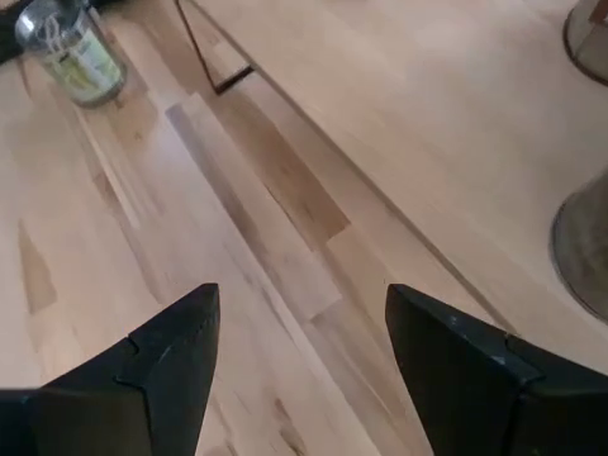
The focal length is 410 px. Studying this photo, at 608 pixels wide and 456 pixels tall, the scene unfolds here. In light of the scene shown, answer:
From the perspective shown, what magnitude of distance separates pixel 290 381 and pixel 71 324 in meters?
0.21

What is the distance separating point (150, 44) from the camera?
490mm

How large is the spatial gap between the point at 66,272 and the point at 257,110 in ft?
0.84

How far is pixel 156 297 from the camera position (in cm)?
36.9

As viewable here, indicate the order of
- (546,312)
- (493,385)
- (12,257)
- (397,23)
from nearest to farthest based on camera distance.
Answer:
1. (493,385)
2. (546,312)
3. (397,23)
4. (12,257)

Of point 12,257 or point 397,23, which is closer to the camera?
point 397,23

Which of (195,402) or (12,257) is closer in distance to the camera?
(195,402)

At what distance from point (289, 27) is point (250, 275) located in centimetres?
20.3

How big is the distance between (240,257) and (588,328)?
0.859 ft

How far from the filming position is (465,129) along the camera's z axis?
0.749ft

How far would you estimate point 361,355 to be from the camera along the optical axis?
331 mm

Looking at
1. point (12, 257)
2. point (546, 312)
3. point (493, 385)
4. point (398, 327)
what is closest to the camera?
point (493, 385)

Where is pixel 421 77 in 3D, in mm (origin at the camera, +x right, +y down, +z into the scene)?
(68, -87, 244)

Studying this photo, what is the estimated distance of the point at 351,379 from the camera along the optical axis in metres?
0.33

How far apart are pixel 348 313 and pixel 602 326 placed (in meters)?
0.19

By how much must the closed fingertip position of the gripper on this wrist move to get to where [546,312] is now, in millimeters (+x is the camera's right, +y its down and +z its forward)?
(105, 19, 80)

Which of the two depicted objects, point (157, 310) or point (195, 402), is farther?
point (157, 310)

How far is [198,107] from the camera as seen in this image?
1.460 feet

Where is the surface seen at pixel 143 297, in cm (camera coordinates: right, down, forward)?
(-14.9, 6.4, 37.0)

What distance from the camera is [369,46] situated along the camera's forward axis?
257mm

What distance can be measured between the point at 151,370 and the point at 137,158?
0.41 meters

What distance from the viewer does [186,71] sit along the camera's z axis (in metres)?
0.47

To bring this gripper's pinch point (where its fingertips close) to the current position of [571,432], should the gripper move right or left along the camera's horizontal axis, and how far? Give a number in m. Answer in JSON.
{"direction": "right", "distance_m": 0.031}

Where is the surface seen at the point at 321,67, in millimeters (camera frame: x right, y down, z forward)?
(10, -99, 256)

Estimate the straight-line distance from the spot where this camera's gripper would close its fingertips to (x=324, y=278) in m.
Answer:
0.25

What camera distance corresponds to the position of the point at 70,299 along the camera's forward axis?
377mm

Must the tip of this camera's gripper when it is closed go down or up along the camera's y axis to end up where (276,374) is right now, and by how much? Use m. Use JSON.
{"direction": "down", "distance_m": 0.100}
